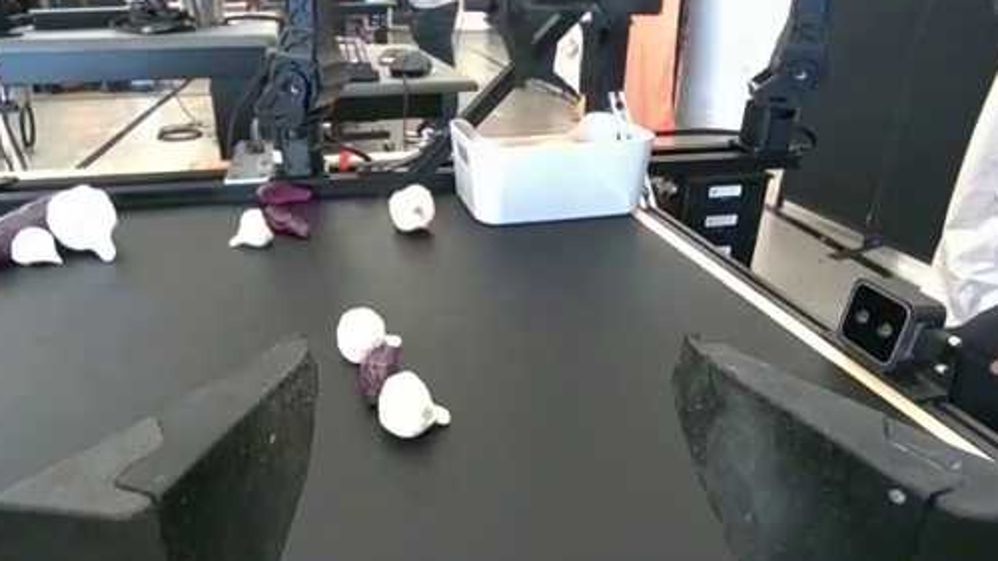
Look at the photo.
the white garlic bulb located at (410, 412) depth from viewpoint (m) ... 0.35
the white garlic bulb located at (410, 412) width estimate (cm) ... 3
